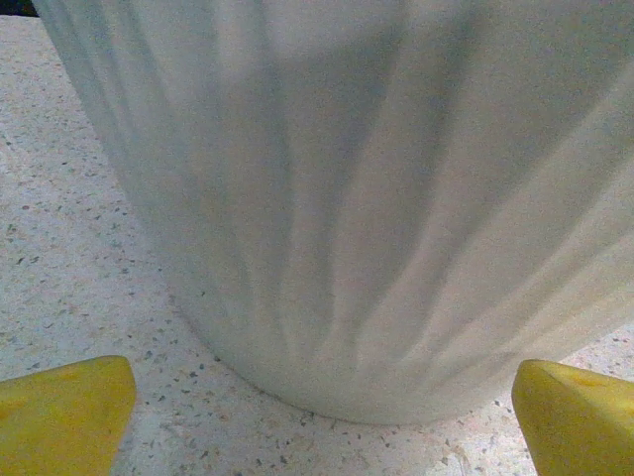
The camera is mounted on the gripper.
Check whether the distance from the camera to the spot at pixel [615, 356] exceeds 20 inches.
(a) No (b) Yes
=> a
Please give distance of the spot at pixel [479, 346] from the spot at pixel [447, 220].
(a) 1.8 inches (b) 1.2 inches (c) 0.8 inches
=> a
depth from camera for the spot at pixel [447, 220]
(a) 3.5 inches (b) 2.3 inches (c) 5.4 inches (d) 1.5 inches
=> b
Where along the depth axis is the spot at pixel [39, 362], counting from the camera?
(a) 6.3 inches (b) 10.2 inches
=> a
Tell me whether the spot at pixel [329, 215] is closer to the camera than the spot at pixel [479, 346].
(a) Yes (b) No
=> a
